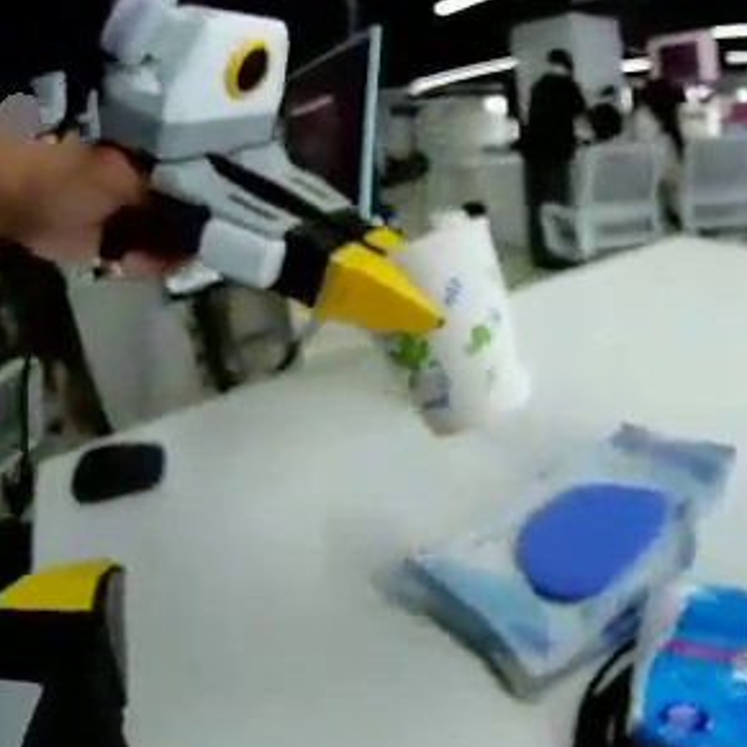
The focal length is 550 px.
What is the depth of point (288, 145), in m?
0.856
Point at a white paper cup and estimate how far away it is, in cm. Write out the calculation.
Pixel: (463, 373)
Edges: (424, 236), (474, 427)
Size in the image = √((474 - 424)² + (427 - 236)²) = 197 px
True size ≈ 8.7 cm
Depth = focal length × true size / size in the image = 550 × 8.7 / 197 = 24.3 cm
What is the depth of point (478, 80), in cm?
506.7
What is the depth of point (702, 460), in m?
0.333
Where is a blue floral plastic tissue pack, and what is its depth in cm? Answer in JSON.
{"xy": [542, 586], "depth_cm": 27.3}
